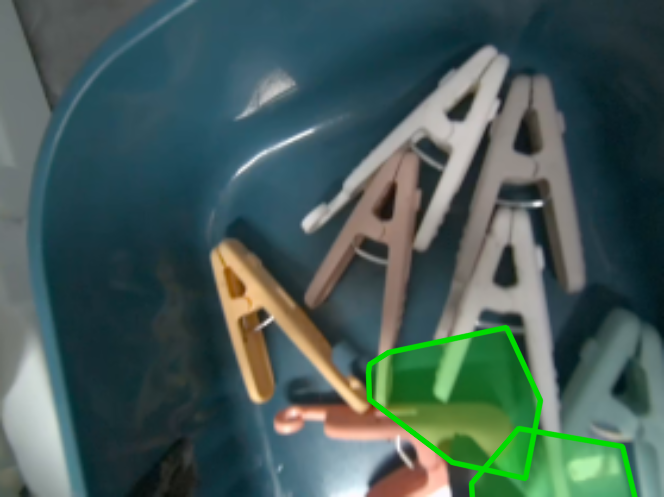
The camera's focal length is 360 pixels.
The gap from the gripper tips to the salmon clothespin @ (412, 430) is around 4.0 centimeters.
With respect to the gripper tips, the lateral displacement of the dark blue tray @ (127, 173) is 6.1 centimeters to the left.
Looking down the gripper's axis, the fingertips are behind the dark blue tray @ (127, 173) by 5.1 centimeters.
